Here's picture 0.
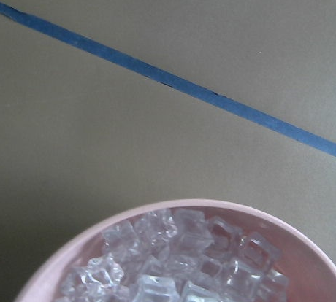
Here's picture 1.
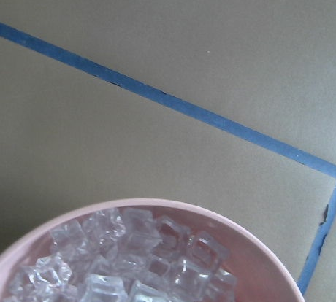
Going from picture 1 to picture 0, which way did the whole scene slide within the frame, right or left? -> Right
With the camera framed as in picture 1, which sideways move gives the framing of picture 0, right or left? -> Left
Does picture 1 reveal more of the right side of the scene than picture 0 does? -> Yes
